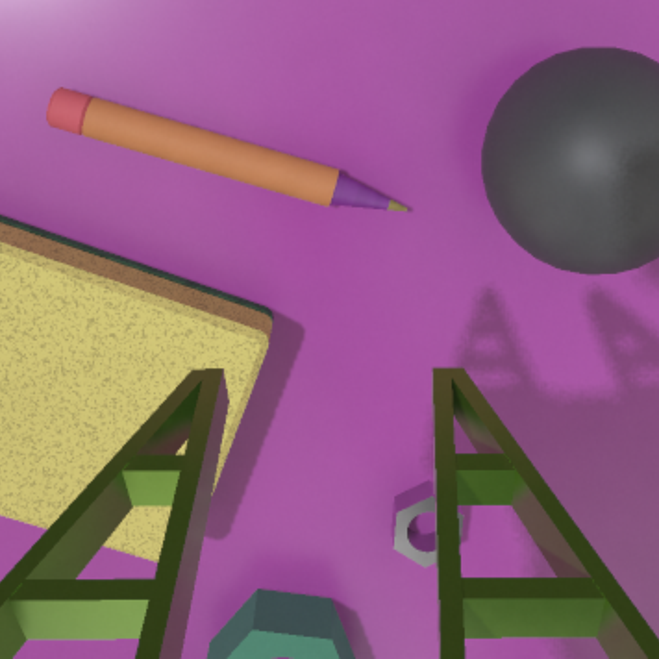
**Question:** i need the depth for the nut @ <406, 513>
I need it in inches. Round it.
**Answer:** The nut @ <406, 513> sits about 11 inches away.

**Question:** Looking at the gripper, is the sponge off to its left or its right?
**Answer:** Left!

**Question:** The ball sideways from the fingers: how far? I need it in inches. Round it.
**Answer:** 2 inches right, approximately.

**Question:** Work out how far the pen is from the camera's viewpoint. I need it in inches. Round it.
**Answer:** Around 10 inches.

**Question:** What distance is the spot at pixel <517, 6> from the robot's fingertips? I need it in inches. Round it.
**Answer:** Around 7 inches to the spot at pixel <517, 6>.

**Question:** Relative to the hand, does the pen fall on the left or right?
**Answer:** left

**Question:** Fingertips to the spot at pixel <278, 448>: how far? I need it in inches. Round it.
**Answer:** I'd put it at 7 inches.

